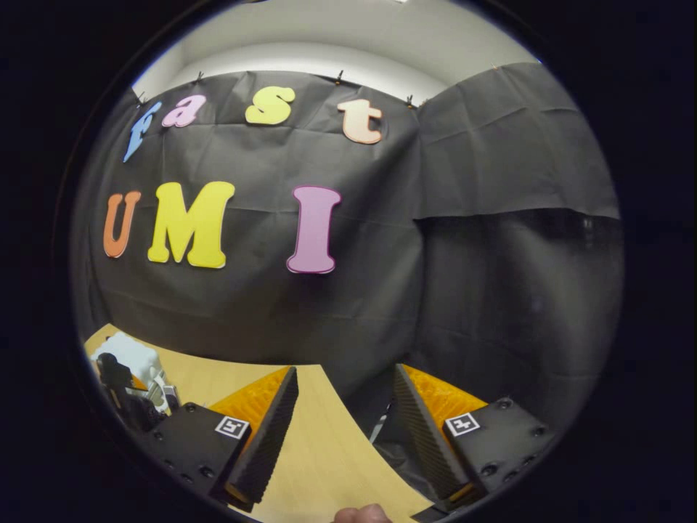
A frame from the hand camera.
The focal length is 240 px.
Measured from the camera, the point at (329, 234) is 32.7 inches away.
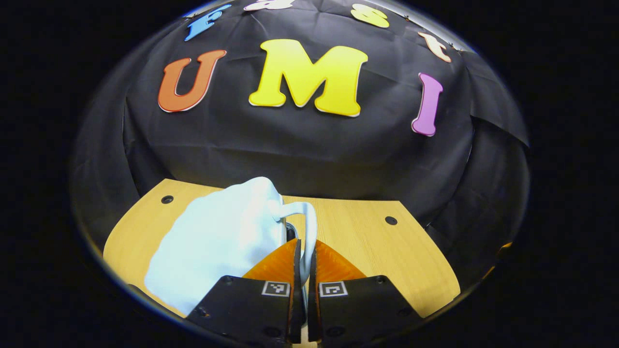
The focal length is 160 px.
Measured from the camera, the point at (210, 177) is 19.5 inches away.
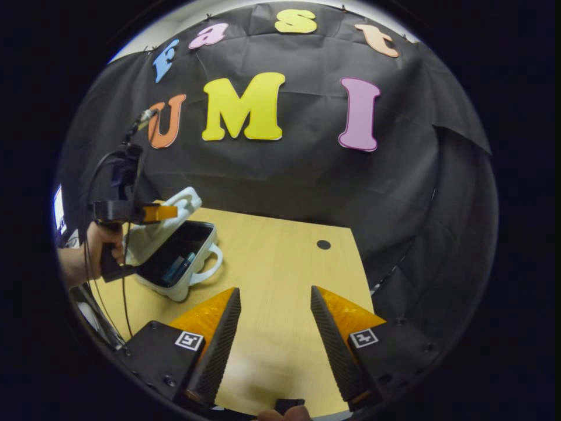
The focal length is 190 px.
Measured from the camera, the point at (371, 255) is 35.6 inches away.
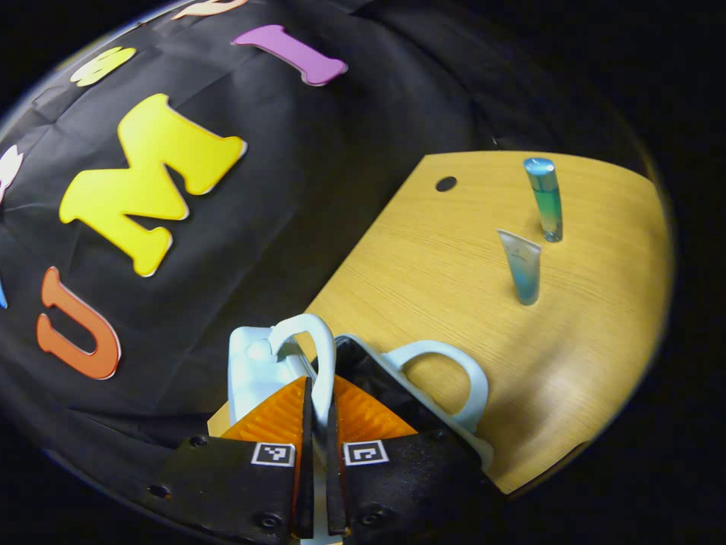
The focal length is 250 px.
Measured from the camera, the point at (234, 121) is 12.4 inches away.
